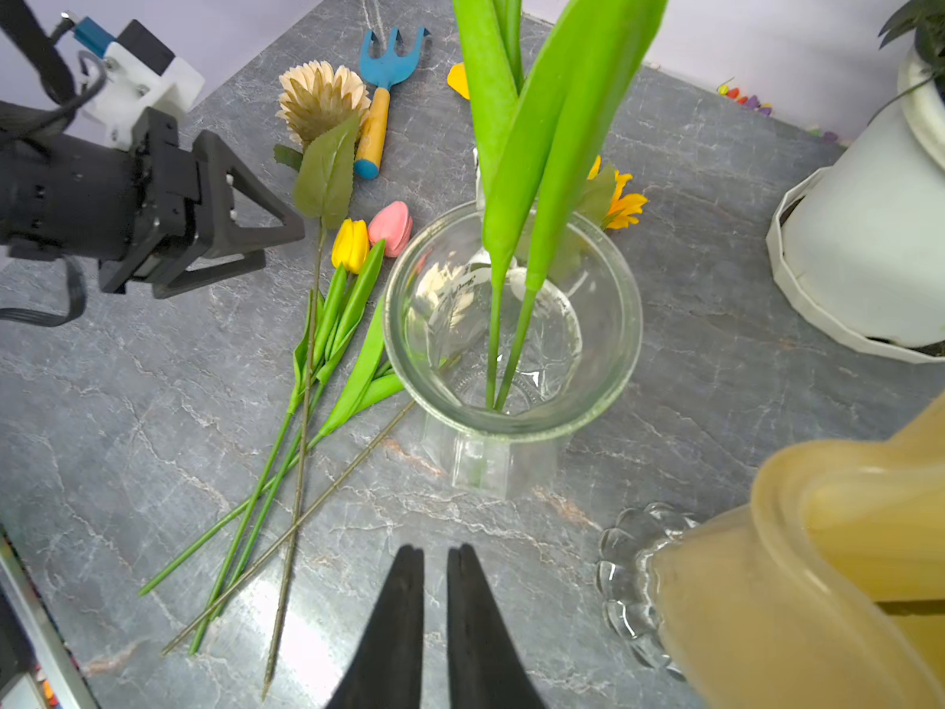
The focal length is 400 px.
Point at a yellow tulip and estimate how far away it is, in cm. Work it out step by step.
Position in the image: (351, 244)
Edge pixels: (344, 267), (360, 220)
Apparent size = √((360 - 344)² + (267 - 220)²) = 50 px
True size ≈ 4.2 cm
Depth = focal length · true size / apparent size = 400 · 4.2 / 50 = 33.6 cm
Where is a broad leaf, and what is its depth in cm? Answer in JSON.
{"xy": [323, 188], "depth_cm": 34.6}
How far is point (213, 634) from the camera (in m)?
0.278
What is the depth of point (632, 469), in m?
0.287
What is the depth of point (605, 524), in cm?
27.6
